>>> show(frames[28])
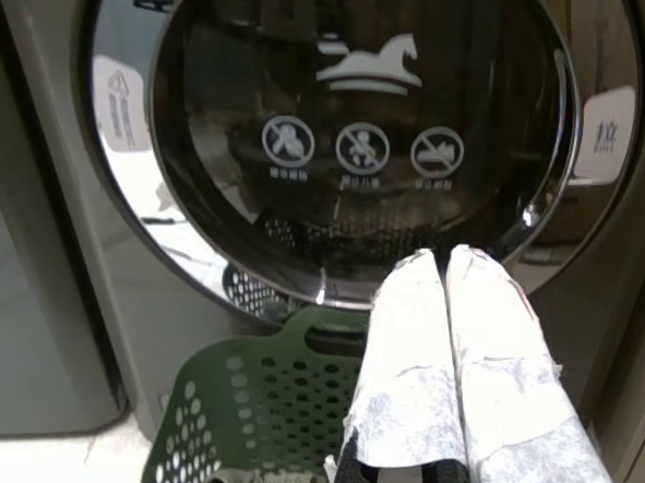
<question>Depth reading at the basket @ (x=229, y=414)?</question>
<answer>around 90.1cm</answer>
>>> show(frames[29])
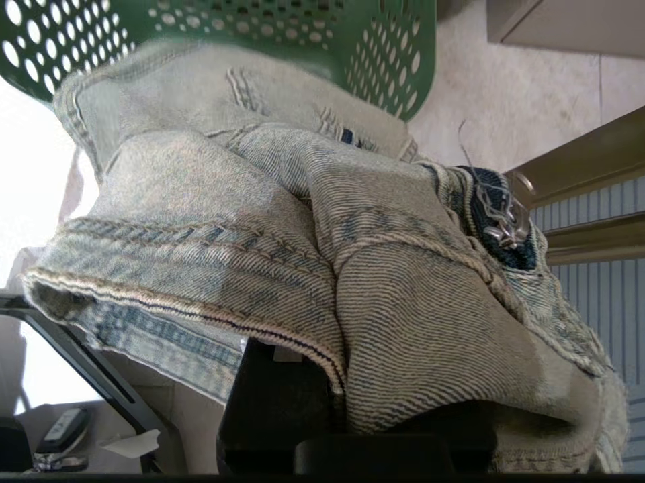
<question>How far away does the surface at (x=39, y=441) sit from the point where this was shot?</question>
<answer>around 35.8cm</answer>
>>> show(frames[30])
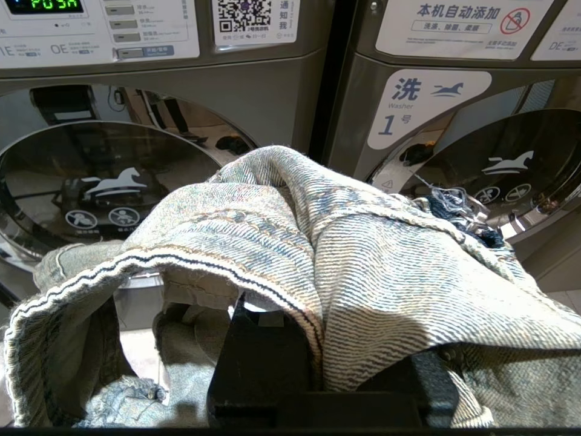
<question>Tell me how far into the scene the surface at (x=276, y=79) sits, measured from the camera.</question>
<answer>around 52.5cm</answer>
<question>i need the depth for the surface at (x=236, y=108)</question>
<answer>around 54.7cm</answer>
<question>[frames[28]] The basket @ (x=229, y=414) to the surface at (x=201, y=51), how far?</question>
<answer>around 45.3cm</answer>
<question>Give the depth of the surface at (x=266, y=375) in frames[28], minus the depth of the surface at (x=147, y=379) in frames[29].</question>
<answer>28.6cm</answer>
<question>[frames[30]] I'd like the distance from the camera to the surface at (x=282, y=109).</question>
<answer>around 57.0cm</answer>
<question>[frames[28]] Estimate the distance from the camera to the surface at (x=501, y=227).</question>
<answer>around 74.9cm</answer>
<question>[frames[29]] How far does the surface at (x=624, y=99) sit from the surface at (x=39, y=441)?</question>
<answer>around 93.2cm</answer>
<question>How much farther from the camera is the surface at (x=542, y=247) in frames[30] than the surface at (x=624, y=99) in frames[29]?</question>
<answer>38.8cm</answer>
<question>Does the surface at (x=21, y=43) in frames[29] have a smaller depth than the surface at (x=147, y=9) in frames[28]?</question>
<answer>yep</answer>
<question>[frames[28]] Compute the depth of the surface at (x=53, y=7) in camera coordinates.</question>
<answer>around 65.6cm</answer>
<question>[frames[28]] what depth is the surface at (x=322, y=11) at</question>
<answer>around 63.5cm</answer>
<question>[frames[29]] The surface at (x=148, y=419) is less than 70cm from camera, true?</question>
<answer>yep</answer>
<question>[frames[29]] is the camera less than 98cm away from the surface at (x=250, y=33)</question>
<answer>yep</answer>
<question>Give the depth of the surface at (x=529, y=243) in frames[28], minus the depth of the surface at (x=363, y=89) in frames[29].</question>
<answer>18.4cm</answer>
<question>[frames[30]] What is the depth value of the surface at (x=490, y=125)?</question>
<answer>around 63.8cm</answer>
